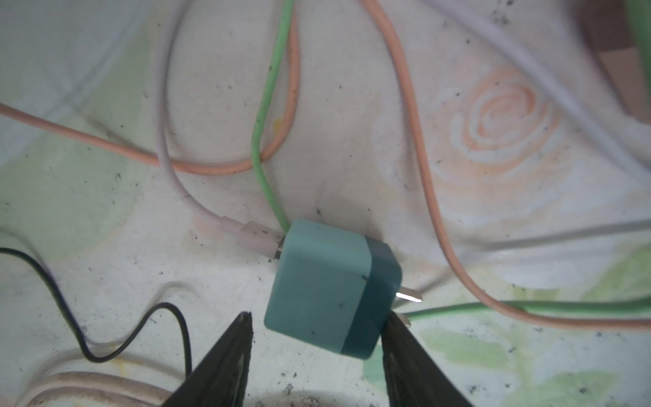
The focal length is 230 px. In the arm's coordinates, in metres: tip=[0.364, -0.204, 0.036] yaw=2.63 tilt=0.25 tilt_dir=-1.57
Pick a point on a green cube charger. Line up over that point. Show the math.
Green cube charger: pixel (337, 280)
Where the gripper would land: (315, 328)
Offset right in the picture ≈ 0.009 m
Offset up in the picture ≈ 0.025 m
Picture right, in the arm's axes = (cos(yaw), sin(yaw)) = (cos(2.63), sin(2.63)) = (-0.872, 0.490)
Picture up, in the arm's axes = (-sin(yaw), cos(yaw)) = (-0.490, -0.872)
Move = offset right × picture right + offset up × picture up = 0.009 × (-0.872, 0.490) + 0.025 × (-0.490, -0.872) = (-0.020, -0.017) m
Goal = tip + move = (0.364, -0.204) + (-0.020, -0.017) = (0.344, -0.221) m
Distance to move = √((-0.020)² + (-0.017)²) = 0.026 m
Already lined up (within 0.02 m)? 0.026 ≥ 0.02, so no
